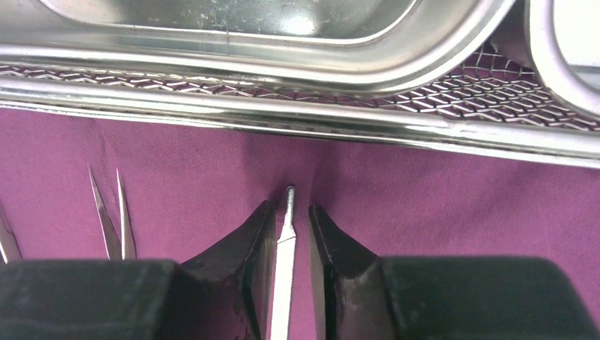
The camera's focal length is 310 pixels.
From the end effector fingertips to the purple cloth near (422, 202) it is 6 centimetres.
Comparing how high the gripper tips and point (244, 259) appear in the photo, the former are higher.
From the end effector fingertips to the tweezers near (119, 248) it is 10 centimetres.
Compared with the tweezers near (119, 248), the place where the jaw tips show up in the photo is higher.
